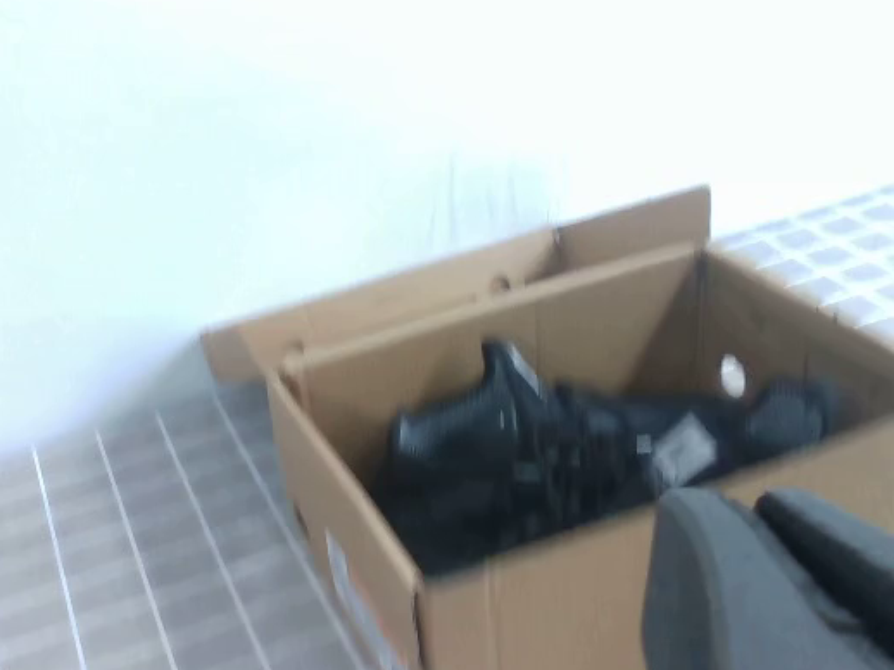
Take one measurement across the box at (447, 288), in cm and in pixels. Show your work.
Real size ≈ 39.1 cm
Endpoints: (210, 361), (710, 208)
Size in the image = √((710 − 210)² + (361 − 208)²) = 523 px
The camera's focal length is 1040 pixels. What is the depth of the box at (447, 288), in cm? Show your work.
Depth = focal length × real size ÷ size in the image = 1040 × 39.1 ÷ 523 = 77.8 cm
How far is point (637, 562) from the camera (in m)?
0.498
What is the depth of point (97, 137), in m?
0.732
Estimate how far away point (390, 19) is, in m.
0.765
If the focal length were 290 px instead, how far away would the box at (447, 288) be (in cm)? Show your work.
Depth = focal length × real size ÷ size in the image = 290 × 39.1 ÷ 523 = 21.7 cm
